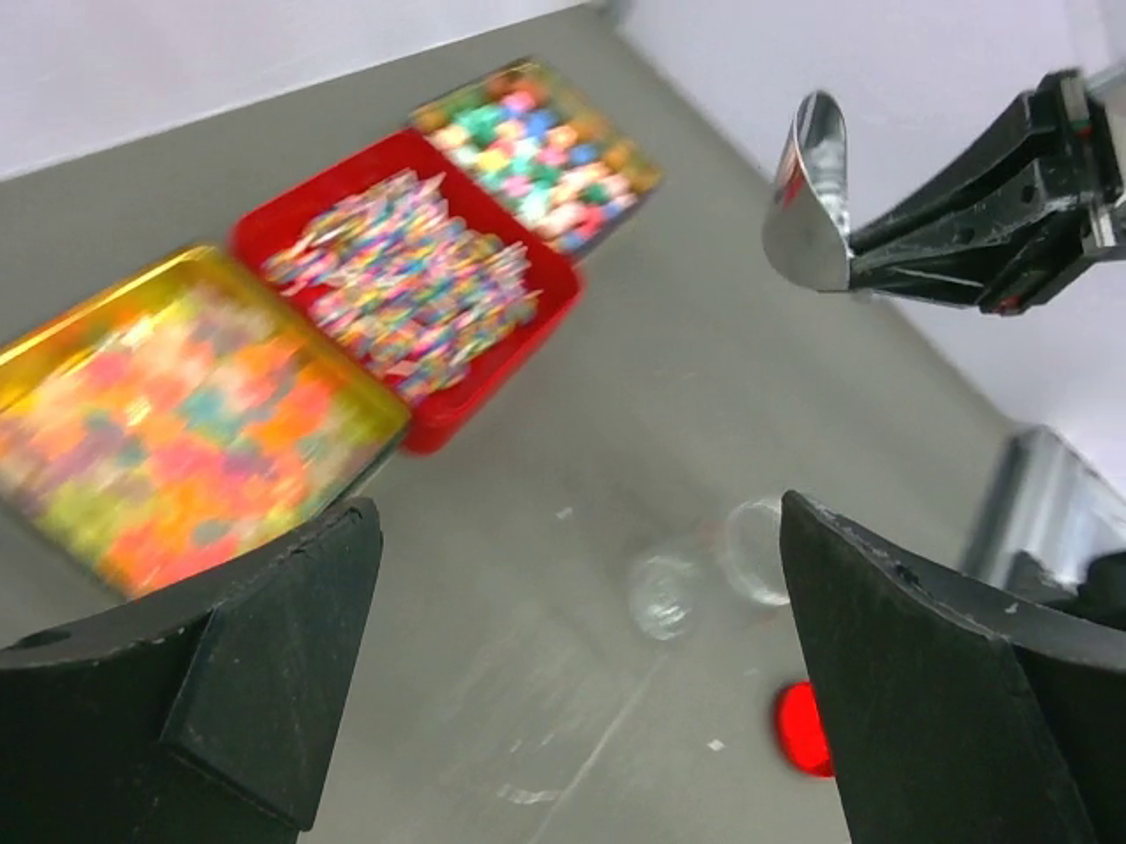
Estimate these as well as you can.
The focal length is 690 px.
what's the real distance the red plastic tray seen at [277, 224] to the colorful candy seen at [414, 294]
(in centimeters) 10.2 cm
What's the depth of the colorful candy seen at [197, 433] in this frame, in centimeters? 39.9 cm
